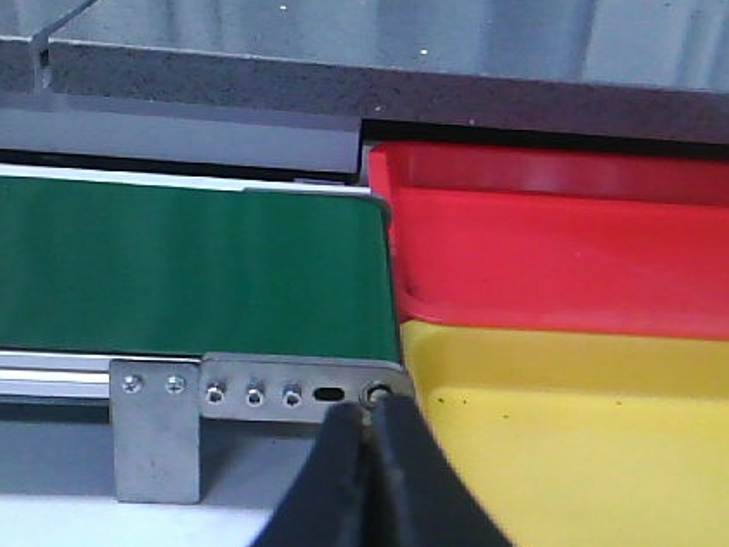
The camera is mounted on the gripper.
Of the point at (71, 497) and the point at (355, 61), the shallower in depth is the point at (71, 497).
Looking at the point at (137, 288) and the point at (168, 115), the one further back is the point at (168, 115).
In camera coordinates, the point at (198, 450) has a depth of 337 mm.
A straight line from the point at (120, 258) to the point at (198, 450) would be 97 mm long.
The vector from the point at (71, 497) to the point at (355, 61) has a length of 361 mm.
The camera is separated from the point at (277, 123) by 621 mm.
